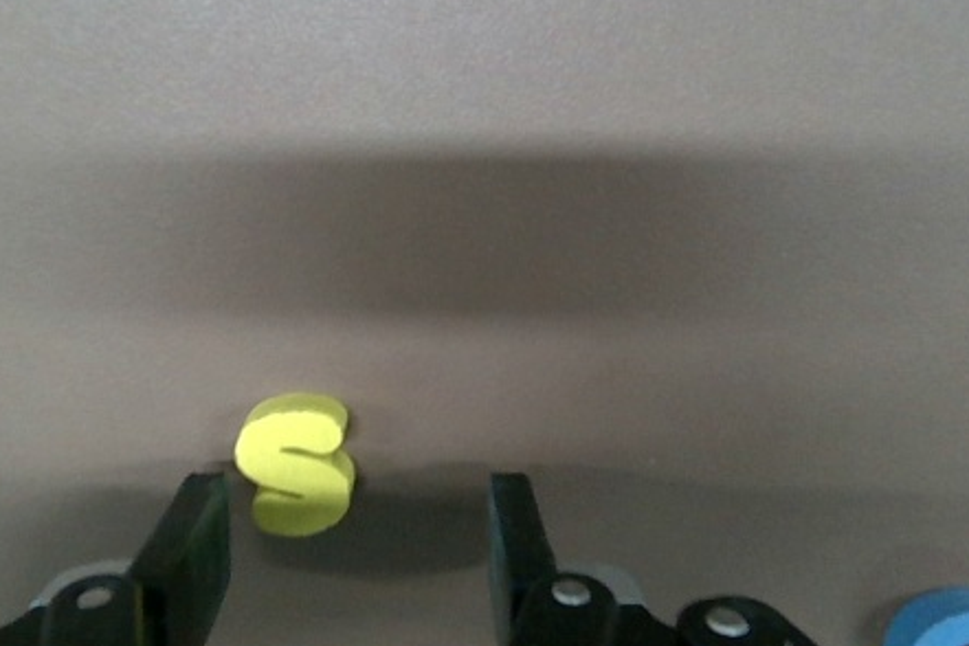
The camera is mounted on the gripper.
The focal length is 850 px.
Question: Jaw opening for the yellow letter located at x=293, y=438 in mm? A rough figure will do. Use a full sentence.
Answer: The physical width of the yellow letter located at x=293, y=438 comes out to 19 mm.

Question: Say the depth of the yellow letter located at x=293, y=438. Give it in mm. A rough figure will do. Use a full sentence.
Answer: By my estimate, the yellow letter located at x=293, y=438 is 152 mm from the camera.

